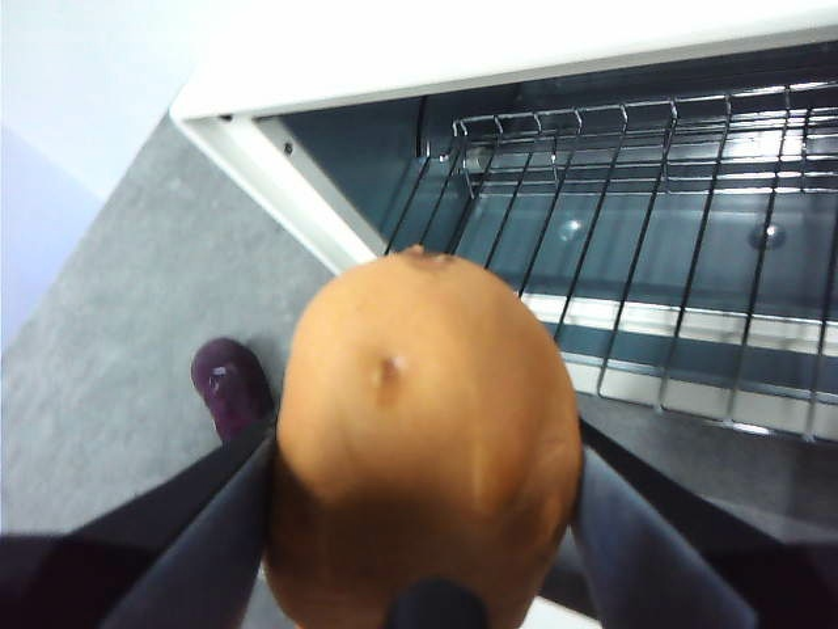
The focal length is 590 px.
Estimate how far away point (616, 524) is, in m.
0.10
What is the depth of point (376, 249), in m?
0.32
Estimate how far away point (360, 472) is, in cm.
9.2
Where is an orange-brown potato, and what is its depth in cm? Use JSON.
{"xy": [428, 459], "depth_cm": 9.0}
